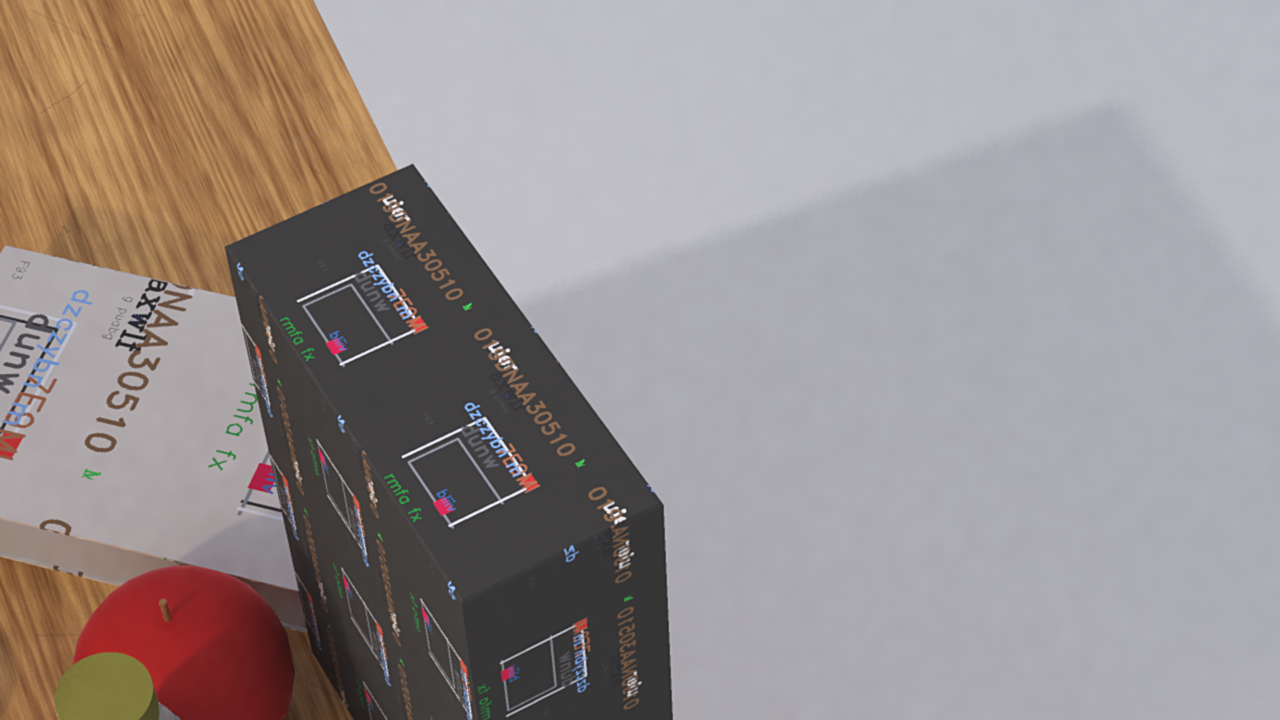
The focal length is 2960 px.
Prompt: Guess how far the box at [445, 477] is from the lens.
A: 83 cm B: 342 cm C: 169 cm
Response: A

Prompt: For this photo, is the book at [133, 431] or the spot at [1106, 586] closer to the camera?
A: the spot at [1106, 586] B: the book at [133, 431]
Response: B

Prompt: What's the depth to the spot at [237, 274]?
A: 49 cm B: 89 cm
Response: B

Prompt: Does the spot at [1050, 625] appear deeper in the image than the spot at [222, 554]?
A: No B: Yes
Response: B

